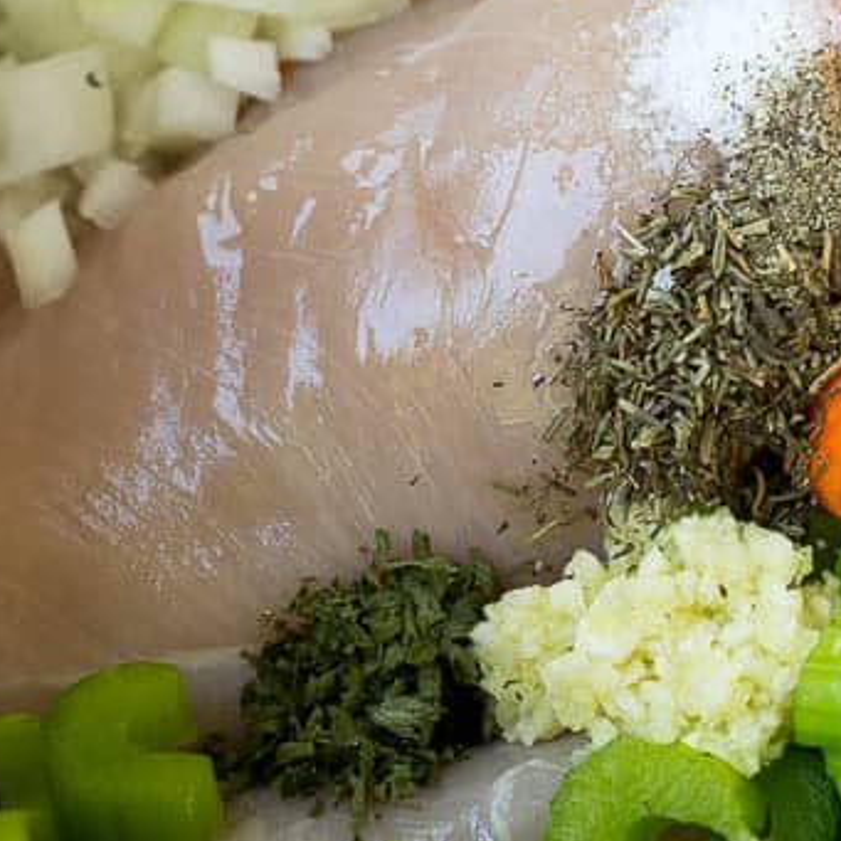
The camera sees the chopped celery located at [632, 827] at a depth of 46.8 cm.
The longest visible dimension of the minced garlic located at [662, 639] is 4.7 cm.
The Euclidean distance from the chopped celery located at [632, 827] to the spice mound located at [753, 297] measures 8.4 cm.
